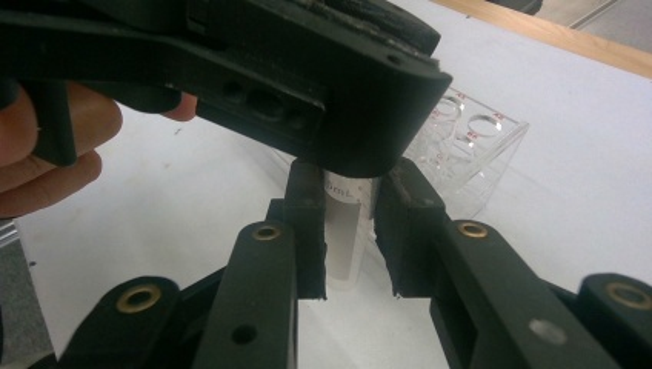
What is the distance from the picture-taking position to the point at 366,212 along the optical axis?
0.10 metres

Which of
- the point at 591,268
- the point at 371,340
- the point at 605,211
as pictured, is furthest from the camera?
the point at 605,211

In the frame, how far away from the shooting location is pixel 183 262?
0.21 m

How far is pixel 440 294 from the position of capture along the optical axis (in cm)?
7.7

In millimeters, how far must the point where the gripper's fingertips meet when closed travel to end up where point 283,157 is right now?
163

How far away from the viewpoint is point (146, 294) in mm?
61

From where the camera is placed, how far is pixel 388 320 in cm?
18.5

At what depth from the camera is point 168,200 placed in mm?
245

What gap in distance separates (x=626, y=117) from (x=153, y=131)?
0.41m

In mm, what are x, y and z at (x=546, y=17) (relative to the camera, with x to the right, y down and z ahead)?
(1252, -944, 1877)

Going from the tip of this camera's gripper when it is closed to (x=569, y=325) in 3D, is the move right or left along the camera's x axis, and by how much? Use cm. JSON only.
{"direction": "right", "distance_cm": 2.7}

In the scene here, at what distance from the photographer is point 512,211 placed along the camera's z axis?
0.748 feet

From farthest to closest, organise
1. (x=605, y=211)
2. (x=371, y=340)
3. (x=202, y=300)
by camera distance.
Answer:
1. (x=605, y=211)
2. (x=371, y=340)
3. (x=202, y=300)

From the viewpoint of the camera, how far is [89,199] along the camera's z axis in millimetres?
249

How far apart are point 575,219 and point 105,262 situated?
312 mm

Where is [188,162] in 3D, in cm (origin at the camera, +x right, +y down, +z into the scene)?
(-11.1, -1.8, 27.0)

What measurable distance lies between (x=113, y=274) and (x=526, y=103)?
354 mm

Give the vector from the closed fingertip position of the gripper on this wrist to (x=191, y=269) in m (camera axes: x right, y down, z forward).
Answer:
(-0.093, 0.047, 0.097)

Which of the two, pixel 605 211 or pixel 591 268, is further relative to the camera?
pixel 605 211

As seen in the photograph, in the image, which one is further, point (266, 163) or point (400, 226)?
point (266, 163)

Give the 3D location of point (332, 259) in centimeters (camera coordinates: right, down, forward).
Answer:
(0.2, 2.4, 10.9)

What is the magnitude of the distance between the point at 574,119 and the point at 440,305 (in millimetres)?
293

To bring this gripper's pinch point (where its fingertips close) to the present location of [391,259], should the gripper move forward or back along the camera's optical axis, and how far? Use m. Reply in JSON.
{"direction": "back", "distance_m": 0.026}

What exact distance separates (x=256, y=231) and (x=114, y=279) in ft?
0.60

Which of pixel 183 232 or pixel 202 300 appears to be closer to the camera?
pixel 202 300

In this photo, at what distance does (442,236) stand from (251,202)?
0.605ft

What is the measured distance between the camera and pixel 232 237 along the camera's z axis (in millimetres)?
223
